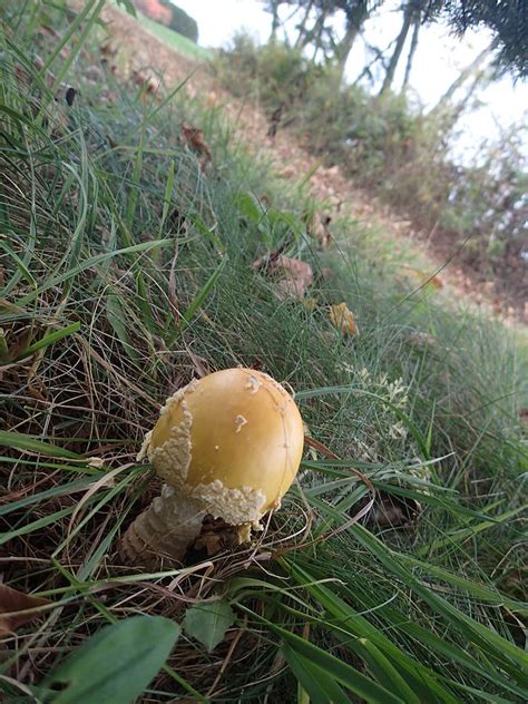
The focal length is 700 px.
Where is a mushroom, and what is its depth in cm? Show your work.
Position in the image: (217, 461)
Edges: (135, 561), (277, 383)
Apparent size = √((277 − 135)² + (561 − 383)²) = 228 px
Actual size ≈ 8.8 cm
Depth = focal length × actual size ÷ apparent size = 700 × 8.8 ÷ 228 = 27.0 cm
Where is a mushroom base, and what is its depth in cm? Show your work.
Position in the image: (163, 529)
Edges: (126, 561), (195, 501)
Apparent size = √((195 − 126)² + (561 − 501)²) = 91 px
Actual size ≈ 3.9 cm
Depth = focal length × actual size ÷ apparent size = 700 × 3.9 ÷ 91 = 30.0 cm
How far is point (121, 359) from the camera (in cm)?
36.5
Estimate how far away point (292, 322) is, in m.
0.429
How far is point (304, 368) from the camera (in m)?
0.418
